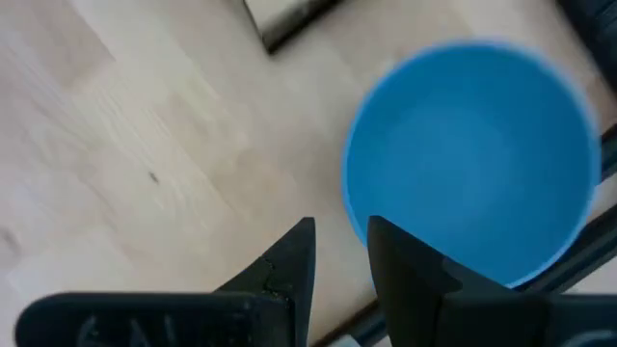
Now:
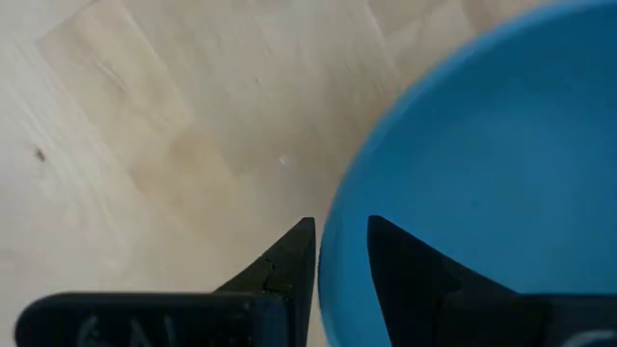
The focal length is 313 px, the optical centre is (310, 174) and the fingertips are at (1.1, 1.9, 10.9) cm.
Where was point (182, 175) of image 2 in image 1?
[244, 179]
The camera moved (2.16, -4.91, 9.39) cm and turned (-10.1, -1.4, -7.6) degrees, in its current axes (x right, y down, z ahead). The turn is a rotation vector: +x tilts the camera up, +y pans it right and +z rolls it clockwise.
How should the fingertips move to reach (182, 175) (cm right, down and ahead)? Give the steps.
Same point in image 1: (244, 179)
Lens distortion: small
With the camera's turn undone = (244, 179) rotated by (10.1, 1.4, 7.6) degrees = (255, 115)
Shift in x = 255 - 182 = 73 px
Pixels from centre = 255 - 310 = -55 px
Depth = (focal length * move right - pixels from centre * move ahead) / shift = (313 * 2.16 - (-55) * 9.39) / 73 = (676.08 - (-516.45)) / 73 = 1192.53 / 73 = 16.3 cm
Right of the camera = (x - centre x) * depth / focal length = (182 - 310) * 16.3 / 313 = -6.7 cm
Down from the camera = (y - centre y) * depth / focal length = (175 - 174) * 16.3 / 313 = 0.1 cm
From the fingertips = (right, down, depth) - fingertips = (-6.7, 0.1, 16.3) - (1.1, 1.9, 10.9) = (-7.8, -1.8, 5.4) cm
Between the fingers? no
